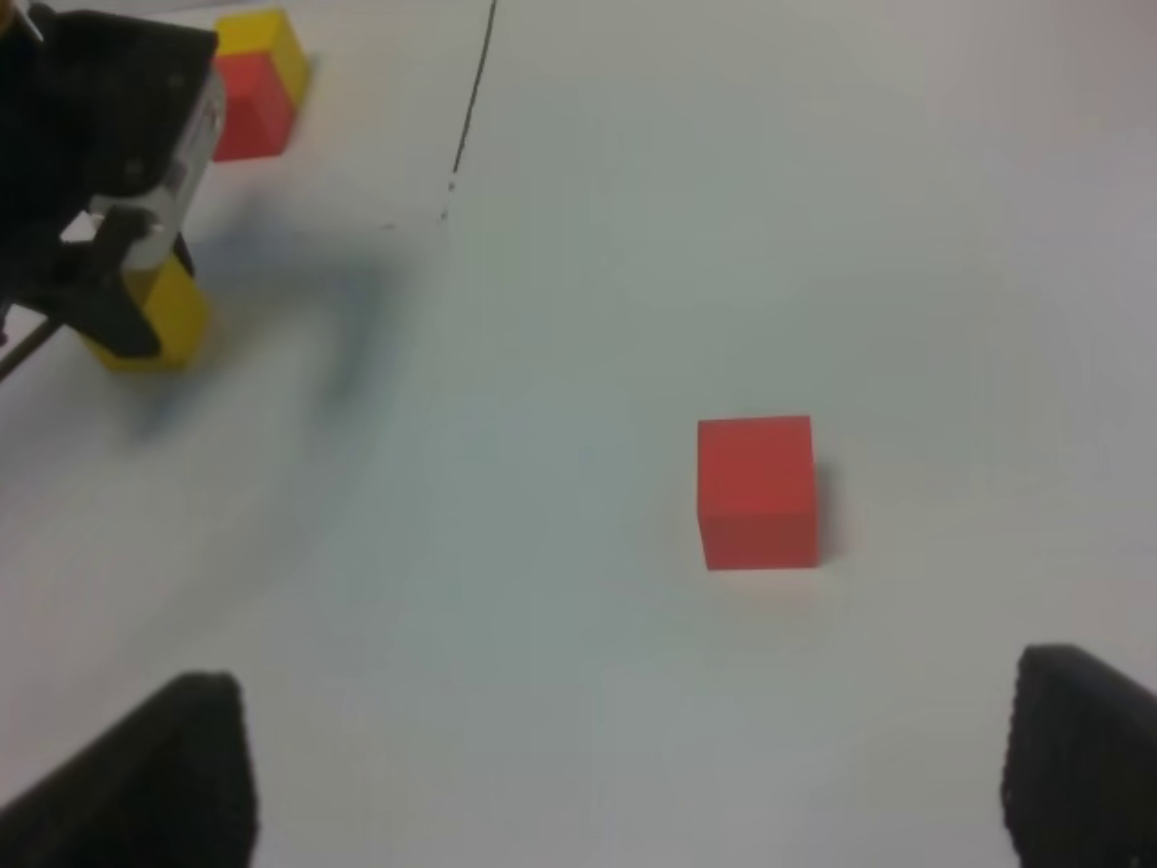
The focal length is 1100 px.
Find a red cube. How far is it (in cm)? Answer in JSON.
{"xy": [758, 490], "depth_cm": 37.3}
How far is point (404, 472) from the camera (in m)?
0.446
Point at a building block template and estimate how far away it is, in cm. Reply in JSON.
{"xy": [253, 82], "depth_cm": 56.4}
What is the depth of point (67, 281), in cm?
34.8
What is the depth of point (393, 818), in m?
0.360
